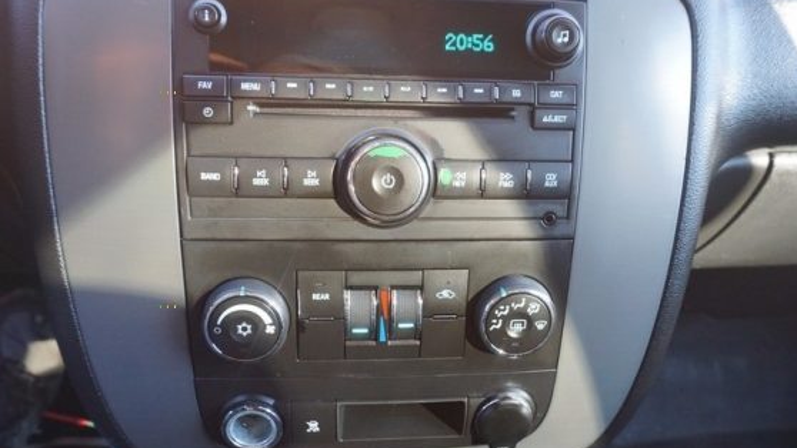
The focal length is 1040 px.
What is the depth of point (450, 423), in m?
0.695
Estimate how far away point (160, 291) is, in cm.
62.7
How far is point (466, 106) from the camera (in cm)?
60.3
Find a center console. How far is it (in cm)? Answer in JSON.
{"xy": [360, 207], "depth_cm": 59.9}
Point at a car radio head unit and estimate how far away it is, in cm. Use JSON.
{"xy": [374, 36], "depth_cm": 59.4}
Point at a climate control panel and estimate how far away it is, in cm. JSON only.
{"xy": [379, 341], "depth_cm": 64.5}
